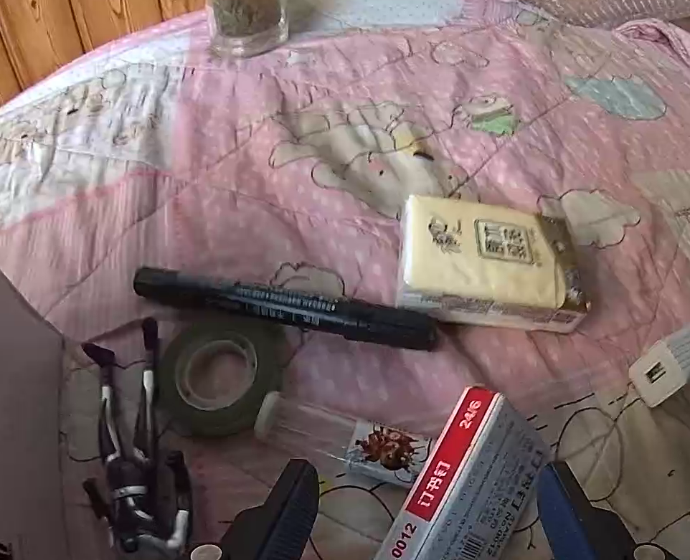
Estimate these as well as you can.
Looking from the camera, how much further away is the spot at [622, 140] than the spot at [294, 275]? I need it in cm. Reply in plain English.
The spot at [622, 140] sits 6.6 centimetres further back.
Kindly provide the distance between the spot at [685, 30] and the spot at [622, 140]. I need it in cm. Reply in plain English.
That's roughly 35.8 centimetres.
Along the viewing direction, how far away is the spot at [685, 30]? I need it in cm. Reply in plain English.
The spot at [685, 30] sits about 38.2 centimetres away.
Give the depth of the spot at [316, 280] relative to the camera. I need it in cm. Reply in plain English.
Somewhere near 19.0 centimetres.
Find the distance between the spot at [316, 280] and the spot at [464, 515]. I need it in cm. Reply in plain English.
I get 11.6 centimetres.
